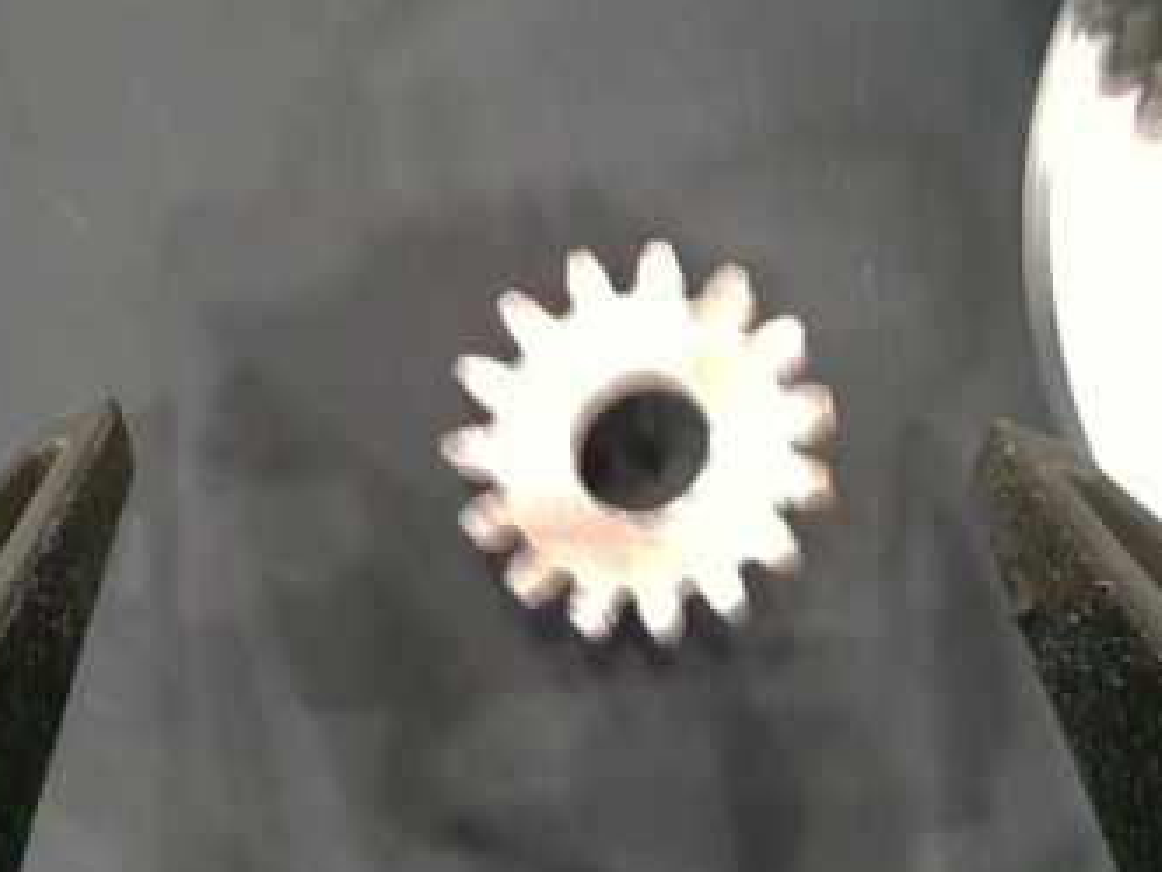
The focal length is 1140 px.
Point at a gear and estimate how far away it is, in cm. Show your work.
Location: (649, 344)
Edges: (630, 602), (647, 245)
Span in pixels = √((647 − 630)² + (602 − 245)²) = 357 px
Actual span ≈ 3.9 cm
Depth = focal length × actual span ÷ span in pixels = 1140 × 3.9 ÷ 357 = 12.5 cm
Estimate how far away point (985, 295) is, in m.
0.147
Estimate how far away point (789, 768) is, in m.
0.157
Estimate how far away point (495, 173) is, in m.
0.144
